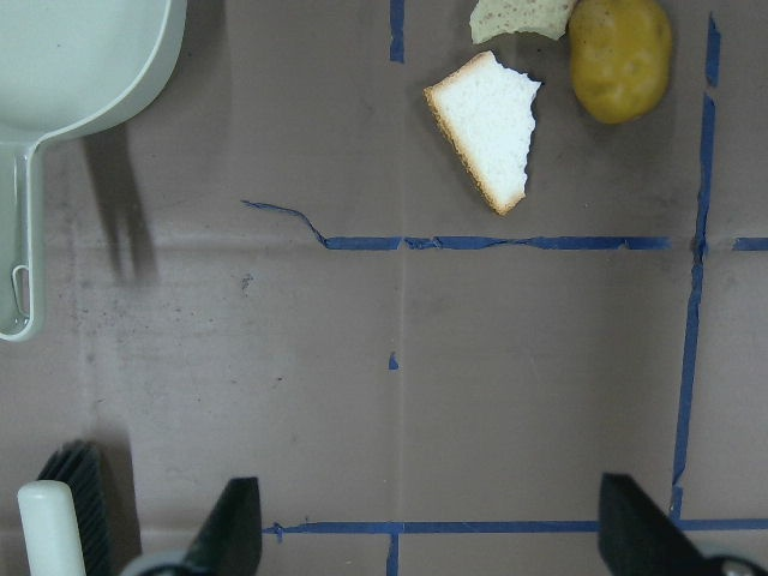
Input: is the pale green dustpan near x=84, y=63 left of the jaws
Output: yes
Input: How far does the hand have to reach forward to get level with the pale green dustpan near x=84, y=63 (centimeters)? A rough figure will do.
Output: I'd say 27 cm.
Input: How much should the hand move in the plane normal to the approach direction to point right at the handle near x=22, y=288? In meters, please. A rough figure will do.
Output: You'd move 0.26 m left and 0.03 m up.
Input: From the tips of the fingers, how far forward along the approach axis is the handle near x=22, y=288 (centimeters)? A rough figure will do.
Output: Looks like 22 cm.
